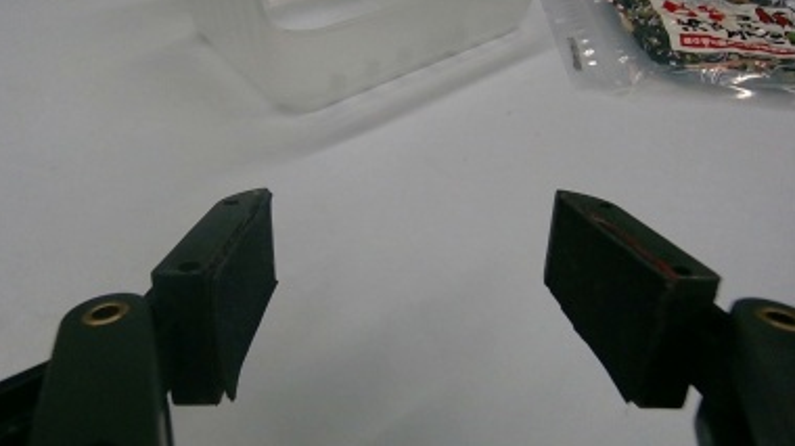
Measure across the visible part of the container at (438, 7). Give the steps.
Real size ≈ 21.8 cm
Edge pixels: (197, 27), (513, 27)
Apparent size = 513 - 197 = 316 px
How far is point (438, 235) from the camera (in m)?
0.20
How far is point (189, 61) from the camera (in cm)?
28.5
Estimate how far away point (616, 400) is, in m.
0.16
